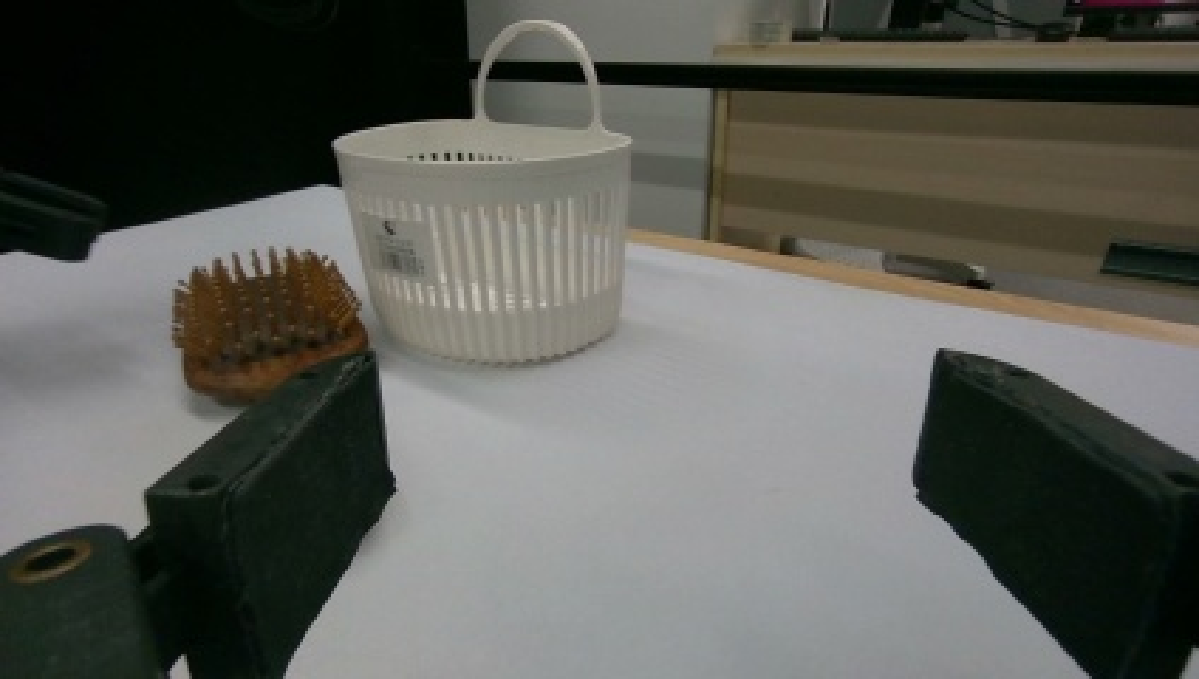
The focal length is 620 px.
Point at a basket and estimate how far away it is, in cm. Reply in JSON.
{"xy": [487, 241], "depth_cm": 27.9}
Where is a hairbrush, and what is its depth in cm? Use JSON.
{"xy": [267, 321], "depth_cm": 29.1}
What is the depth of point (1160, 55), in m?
0.991
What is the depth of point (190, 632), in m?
0.063
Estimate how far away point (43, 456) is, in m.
0.247
